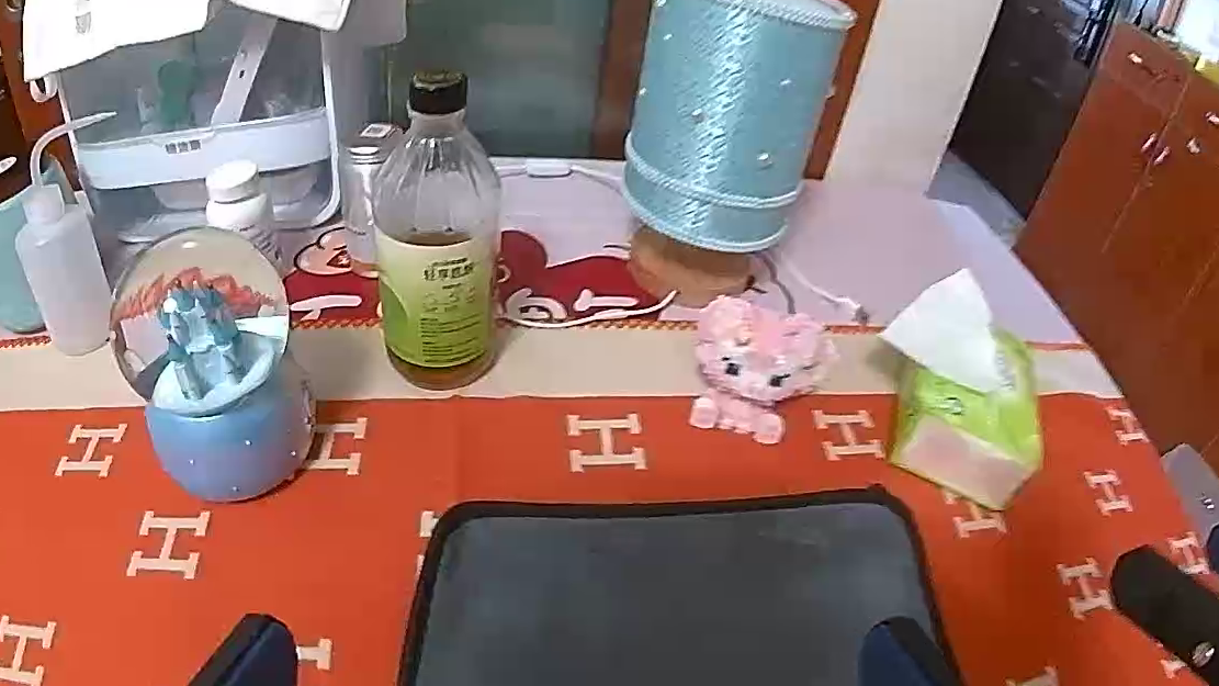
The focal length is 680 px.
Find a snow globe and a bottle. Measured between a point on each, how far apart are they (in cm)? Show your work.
Snow globe: pixel (200, 308), depth ≈ 29.6 cm
Bottle: pixel (438, 194), depth ≈ 33.6 cm
Gap across the image ≈ 13.1 cm
Depth gap = 33.6 - 29.6 = 4.0 cm
Straight-line distance = sqrt(gap across the image^2 + depth gap^2) = sqrt(13.1^2 + 4.0^2) = 13.7 cm
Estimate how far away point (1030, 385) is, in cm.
41.0
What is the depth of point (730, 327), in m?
0.398
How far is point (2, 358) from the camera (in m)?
0.410
